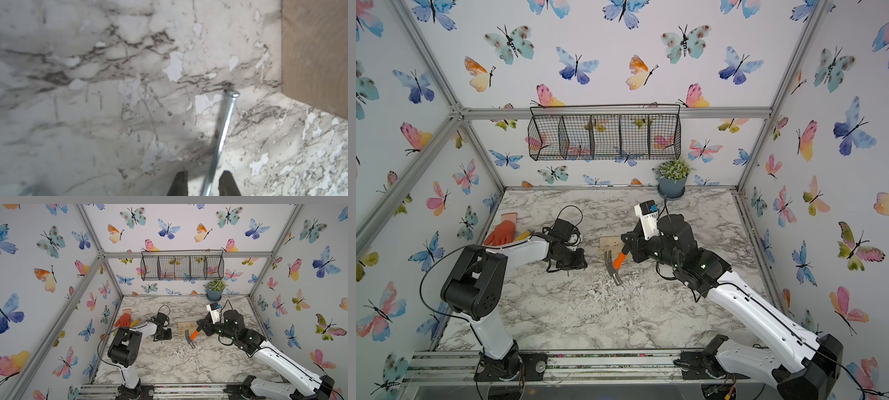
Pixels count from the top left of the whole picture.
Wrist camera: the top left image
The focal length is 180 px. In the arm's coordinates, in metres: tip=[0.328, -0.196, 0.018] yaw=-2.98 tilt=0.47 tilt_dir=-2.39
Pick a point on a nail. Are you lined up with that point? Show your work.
Nail: at (223, 134)
Where the gripper would land: (196, 172)
Error right in the picture ≈ 0.014 m
Error up in the picture ≈ 0.020 m
Picture right, in the arm's axes = (cos(yaw), sin(yaw)) = (cos(-2.98), sin(-2.98)) = (-0.987, -0.161)
Picture up, in the arm's axes = (-sin(yaw), cos(yaw)) = (0.161, -0.987)
Move = error right * picture right + error up * picture up = 0.014 * (-0.987, -0.161) + 0.020 * (0.161, -0.987) = (-0.011, -0.022) m
Target = tip + move = (0.328, -0.196) + (-0.011, -0.022) = (0.317, -0.218) m
Length of the move = sqrt((-0.011)^2 + (-0.022)^2) = 0.025 m
Lined up (within 0.02 m)? 0.025 >= 0.02, so no
